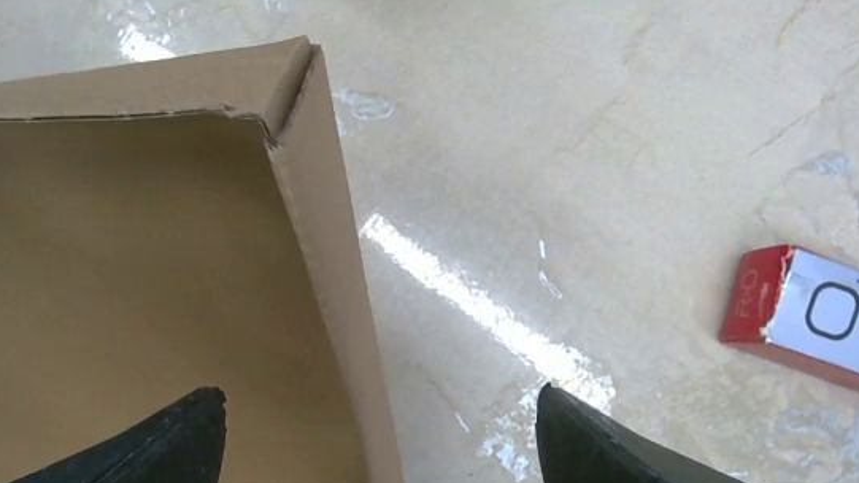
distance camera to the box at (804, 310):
0.287 m
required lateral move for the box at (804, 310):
right
